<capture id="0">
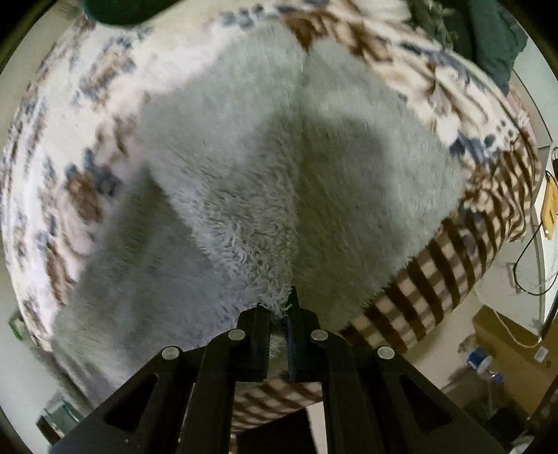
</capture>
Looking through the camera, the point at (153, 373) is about 0.046 m away.
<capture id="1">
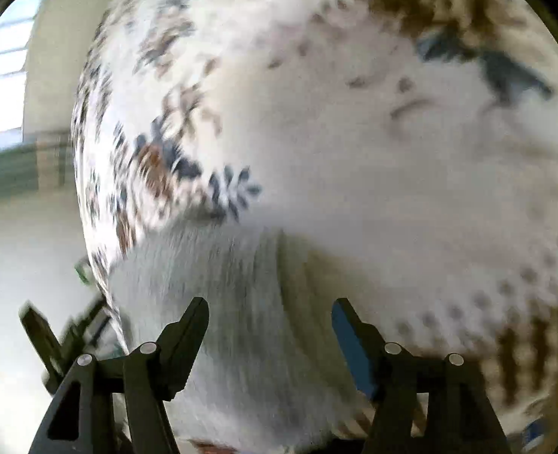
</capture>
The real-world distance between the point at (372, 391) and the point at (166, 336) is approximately 0.077 m.
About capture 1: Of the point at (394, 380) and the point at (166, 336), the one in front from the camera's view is the point at (394, 380).
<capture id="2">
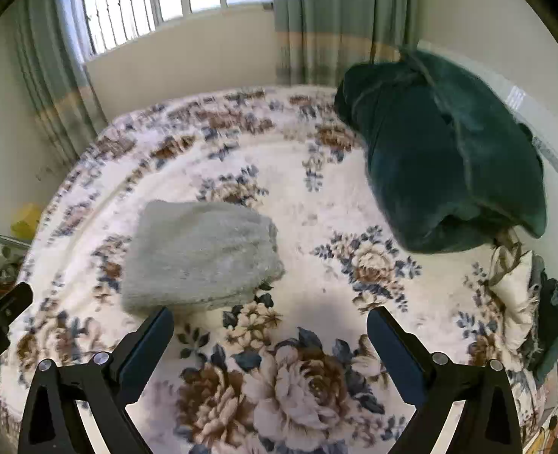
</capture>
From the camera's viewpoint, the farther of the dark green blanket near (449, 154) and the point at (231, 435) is the dark green blanket near (449, 154).
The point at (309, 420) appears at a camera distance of 0.222 m.
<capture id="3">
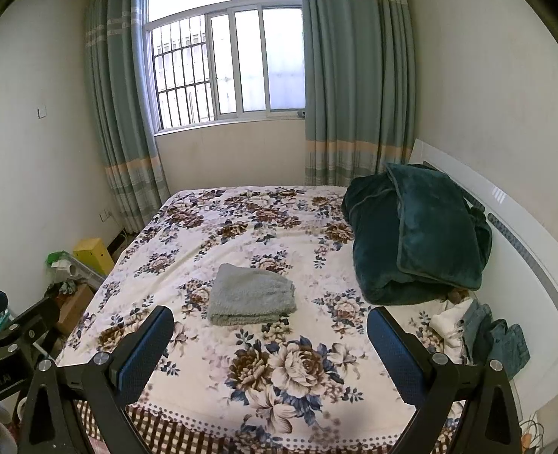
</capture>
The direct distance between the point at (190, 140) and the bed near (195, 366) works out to 1.759 m.
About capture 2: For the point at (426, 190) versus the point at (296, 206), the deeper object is the point at (296, 206).
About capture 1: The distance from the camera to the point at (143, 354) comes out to 0.061 m.
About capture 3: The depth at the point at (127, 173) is 1.818 m.
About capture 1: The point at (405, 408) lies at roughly 0.041 m from the camera.
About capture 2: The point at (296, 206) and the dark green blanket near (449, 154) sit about 0.321 m from each other.
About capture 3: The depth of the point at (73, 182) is 1.408 m.
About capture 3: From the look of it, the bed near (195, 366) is 0.602 m from the camera.
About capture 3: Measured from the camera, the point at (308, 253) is 1.046 m away.
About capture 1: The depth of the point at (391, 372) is 0.057 m.
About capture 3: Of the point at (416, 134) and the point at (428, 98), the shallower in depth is the point at (428, 98).
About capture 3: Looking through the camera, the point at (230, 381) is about 0.572 m away.
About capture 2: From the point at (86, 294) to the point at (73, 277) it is 0.073 m.
